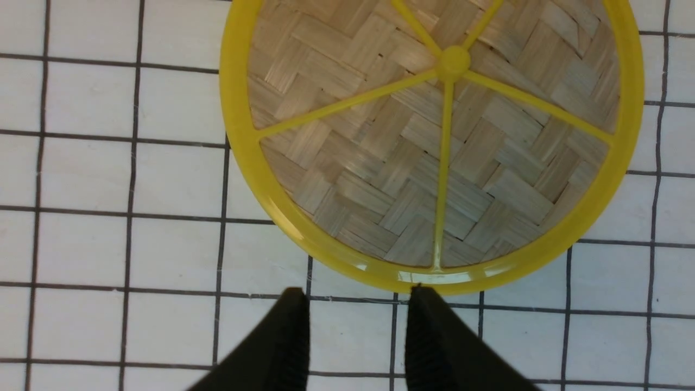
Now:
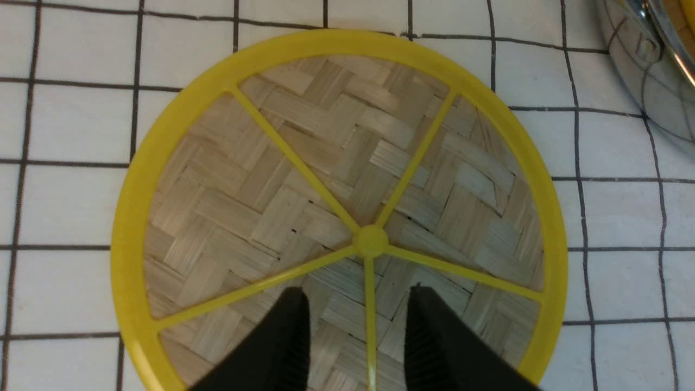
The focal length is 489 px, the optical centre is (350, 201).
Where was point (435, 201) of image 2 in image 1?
[517, 35]
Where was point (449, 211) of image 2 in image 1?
[530, 46]
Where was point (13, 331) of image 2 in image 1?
[139, 135]
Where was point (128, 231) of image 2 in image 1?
[235, 51]
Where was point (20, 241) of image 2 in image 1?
[143, 60]
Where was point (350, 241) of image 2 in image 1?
[432, 67]
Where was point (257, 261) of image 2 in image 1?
[346, 81]
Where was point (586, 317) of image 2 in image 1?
[653, 168]
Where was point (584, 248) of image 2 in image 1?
[661, 103]
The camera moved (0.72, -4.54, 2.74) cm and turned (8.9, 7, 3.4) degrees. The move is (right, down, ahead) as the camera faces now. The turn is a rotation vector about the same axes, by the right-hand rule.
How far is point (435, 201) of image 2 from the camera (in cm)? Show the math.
Match in image 1: (517, 35)
Lens distortion: small
With the camera's turn undone = (517, 35) rotated by (-8.9, -7, -3.4) degrees = (440, 113)
Parallax in y = 113 - 201 = -88 px
Pixels from centre = 113 - 201 = -88 px
Depth = (focal length · move down - pixels from centre · move ahead) / parallax = (489 · (-4.54) - (-88) · 2.74) / (-88) = (-2220.06 - (-241.12)) / (-88) = -1978.94 / (-88) = 22.5 cm
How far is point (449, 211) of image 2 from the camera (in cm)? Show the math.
Match in image 1: (530, 46)
Lens distortion: small
With the camera's turn undone = (530, 46) rotated by (-8.9, -7, -3.4) degrees = (453, 122)
Parallax in y = 122 - 211 = -89 px
Pixels from centre = 122 - 201 = -79 px
Depth = (focal length · move down - pixels from centre · move ahead) / parallax = (489 · (-4.54) - (-79) · 2.74) / (-89) = (-2220.06 - (-216.46)) / (-89) = -2003.6 / (-89) = 22.5 cm
